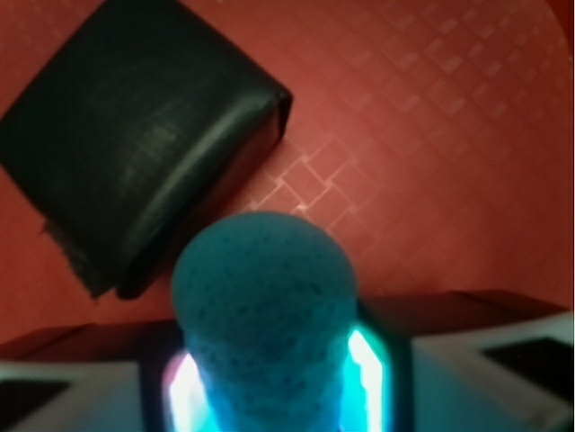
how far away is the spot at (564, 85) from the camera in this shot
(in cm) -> about 8.5 cm
